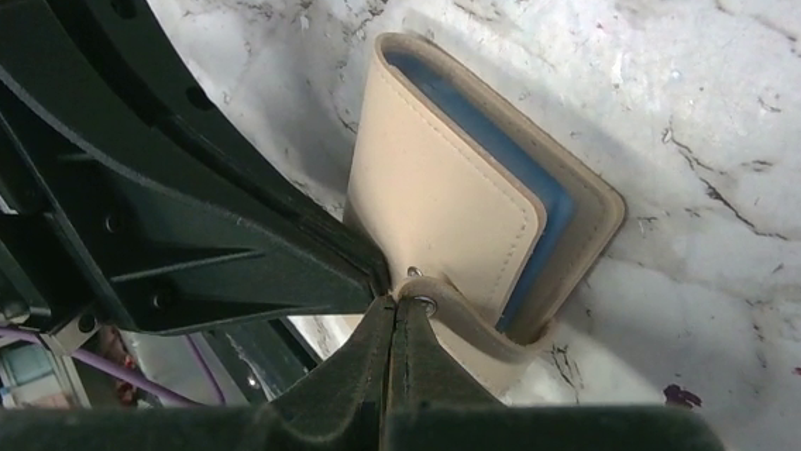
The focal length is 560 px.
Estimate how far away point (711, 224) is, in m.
0.111
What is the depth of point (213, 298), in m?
0.181
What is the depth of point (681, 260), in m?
0.118
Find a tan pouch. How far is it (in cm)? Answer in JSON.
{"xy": [444, 212], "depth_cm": 13.8}
